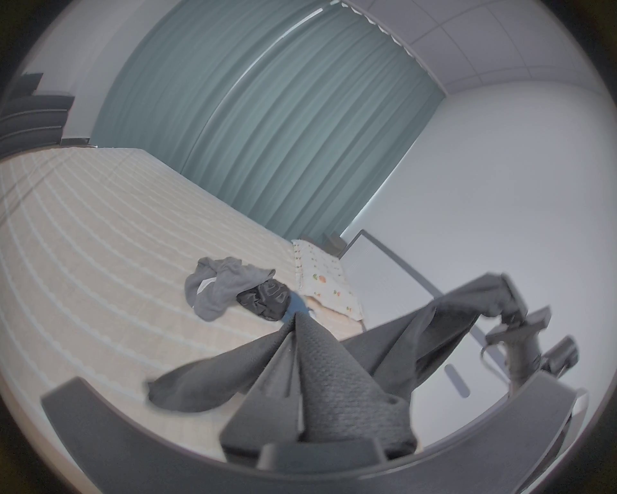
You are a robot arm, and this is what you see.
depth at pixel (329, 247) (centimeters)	162
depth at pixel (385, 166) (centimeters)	153
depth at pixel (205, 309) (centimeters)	38
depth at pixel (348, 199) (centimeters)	164
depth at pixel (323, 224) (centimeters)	175
